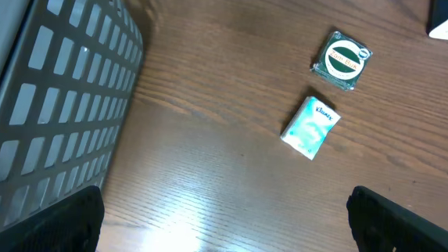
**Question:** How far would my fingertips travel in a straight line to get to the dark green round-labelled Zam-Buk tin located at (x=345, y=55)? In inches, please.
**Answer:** 13.2

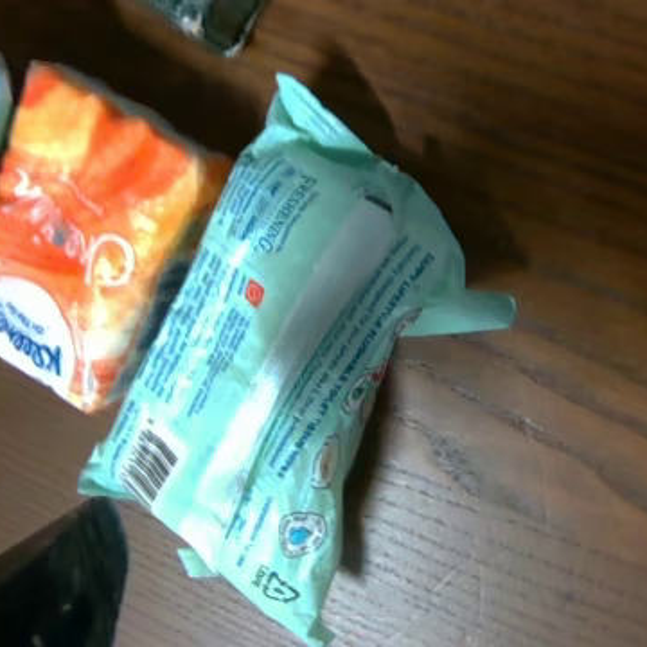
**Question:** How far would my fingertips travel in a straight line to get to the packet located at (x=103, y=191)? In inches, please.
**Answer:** 4.0

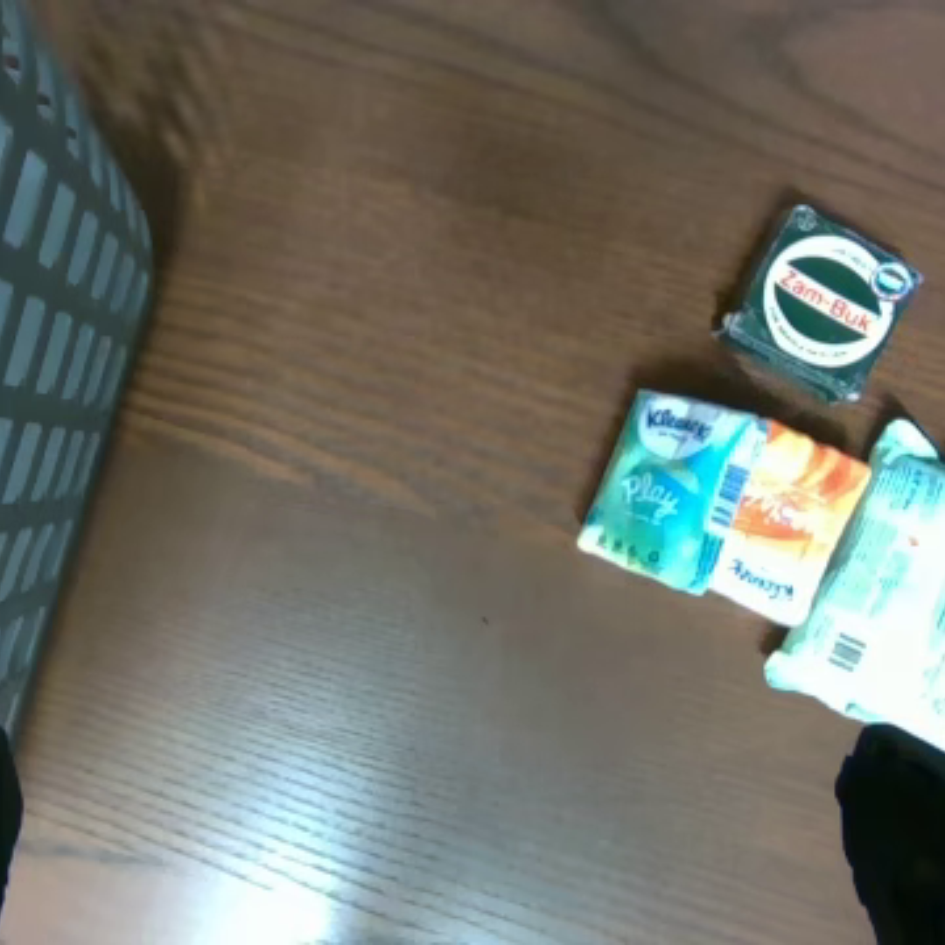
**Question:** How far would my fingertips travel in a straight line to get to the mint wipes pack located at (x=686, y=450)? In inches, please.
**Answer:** 10.7

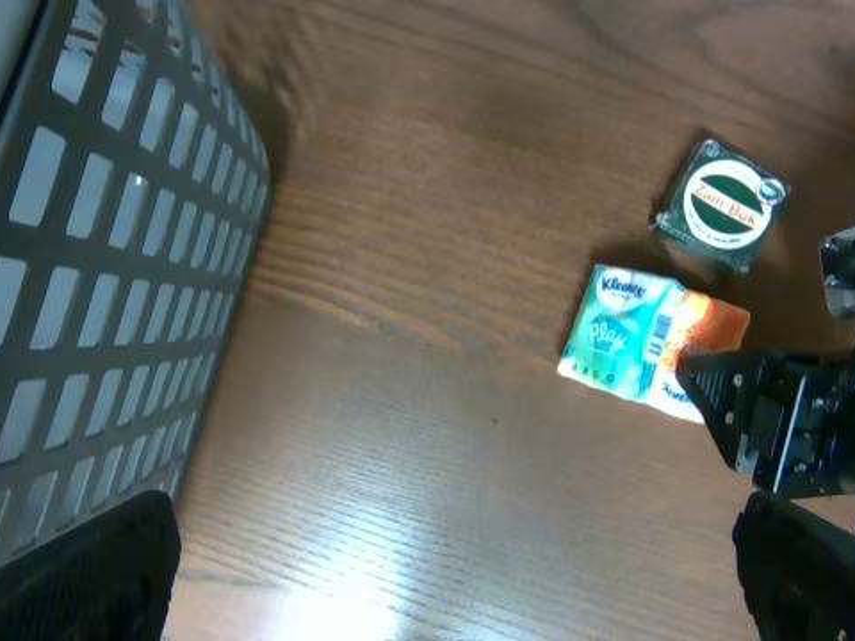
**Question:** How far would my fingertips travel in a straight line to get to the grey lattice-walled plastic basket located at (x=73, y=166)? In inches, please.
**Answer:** 6.1

